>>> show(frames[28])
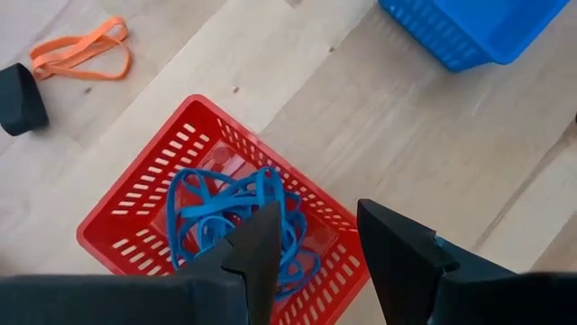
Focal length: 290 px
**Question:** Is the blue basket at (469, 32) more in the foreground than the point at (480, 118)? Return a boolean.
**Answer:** true

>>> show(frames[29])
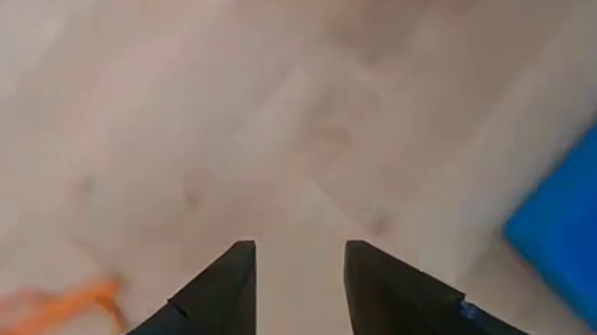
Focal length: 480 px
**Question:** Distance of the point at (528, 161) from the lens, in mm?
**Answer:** 271 millimeters

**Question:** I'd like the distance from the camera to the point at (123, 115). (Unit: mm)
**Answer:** 232 millimeters

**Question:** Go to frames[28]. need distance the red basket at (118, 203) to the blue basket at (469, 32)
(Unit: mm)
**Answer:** 247 millimeters

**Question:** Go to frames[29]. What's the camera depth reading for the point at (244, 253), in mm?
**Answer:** 96 millimeters

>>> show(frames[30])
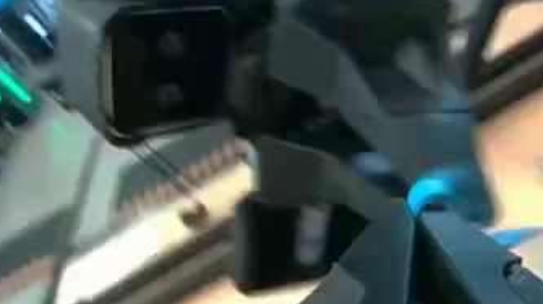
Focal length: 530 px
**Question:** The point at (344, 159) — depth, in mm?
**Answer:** 158 millimeters

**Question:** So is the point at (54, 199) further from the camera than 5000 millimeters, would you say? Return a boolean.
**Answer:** false

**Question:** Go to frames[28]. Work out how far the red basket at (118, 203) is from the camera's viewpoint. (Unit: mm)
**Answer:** 181 millimeters

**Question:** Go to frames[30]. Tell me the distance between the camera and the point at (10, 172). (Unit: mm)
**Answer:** 4217 millimeters

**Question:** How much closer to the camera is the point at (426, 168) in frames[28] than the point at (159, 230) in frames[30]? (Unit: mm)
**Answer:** 486 millimeters

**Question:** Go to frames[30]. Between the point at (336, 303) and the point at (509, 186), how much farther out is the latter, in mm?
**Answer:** 380 millimeters

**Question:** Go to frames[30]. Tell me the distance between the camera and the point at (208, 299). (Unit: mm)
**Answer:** 571 millimeters

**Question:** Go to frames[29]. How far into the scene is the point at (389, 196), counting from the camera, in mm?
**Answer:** 256 millimeters

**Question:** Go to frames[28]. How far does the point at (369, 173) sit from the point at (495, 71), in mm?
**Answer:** 138 millimeters

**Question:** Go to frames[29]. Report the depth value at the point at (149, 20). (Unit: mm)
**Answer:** 235 millimeters

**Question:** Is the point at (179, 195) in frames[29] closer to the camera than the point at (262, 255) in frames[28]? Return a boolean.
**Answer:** false

